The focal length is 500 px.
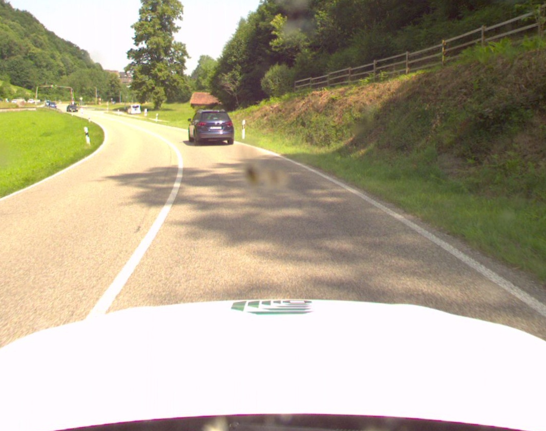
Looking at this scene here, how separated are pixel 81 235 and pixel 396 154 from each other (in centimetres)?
973

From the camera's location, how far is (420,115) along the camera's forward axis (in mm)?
14262

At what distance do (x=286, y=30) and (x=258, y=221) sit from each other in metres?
40.8

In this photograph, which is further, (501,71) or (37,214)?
(501,71)

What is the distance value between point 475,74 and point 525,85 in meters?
3.19

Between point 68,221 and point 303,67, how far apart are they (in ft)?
113

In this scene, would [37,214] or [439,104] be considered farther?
[439,104]

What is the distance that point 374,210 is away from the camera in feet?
24.7

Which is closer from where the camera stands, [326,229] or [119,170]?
[326,229]

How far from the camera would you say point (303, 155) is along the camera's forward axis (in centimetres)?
1635

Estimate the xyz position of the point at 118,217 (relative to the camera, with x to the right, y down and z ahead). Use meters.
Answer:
(-2.34, 0.01, 7.62)

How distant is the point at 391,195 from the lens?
841cm

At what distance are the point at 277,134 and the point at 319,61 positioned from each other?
48.4 feet

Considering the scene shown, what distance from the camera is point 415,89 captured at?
1643 centimetres

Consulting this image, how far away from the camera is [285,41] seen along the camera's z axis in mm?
42581

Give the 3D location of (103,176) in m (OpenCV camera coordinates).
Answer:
(-4.29, -0.99, 12.51)

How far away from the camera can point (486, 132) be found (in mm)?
10630

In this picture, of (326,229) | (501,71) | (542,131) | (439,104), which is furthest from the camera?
(439,104)

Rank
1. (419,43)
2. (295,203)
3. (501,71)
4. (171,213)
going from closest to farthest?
(171,213)
(295,203)
(501,71)
(419,43)

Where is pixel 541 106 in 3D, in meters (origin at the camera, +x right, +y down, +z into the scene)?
(5.30, -2.12, 9.68)

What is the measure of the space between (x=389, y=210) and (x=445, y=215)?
84cm

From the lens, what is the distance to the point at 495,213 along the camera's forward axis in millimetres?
6565

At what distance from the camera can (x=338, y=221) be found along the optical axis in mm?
6912
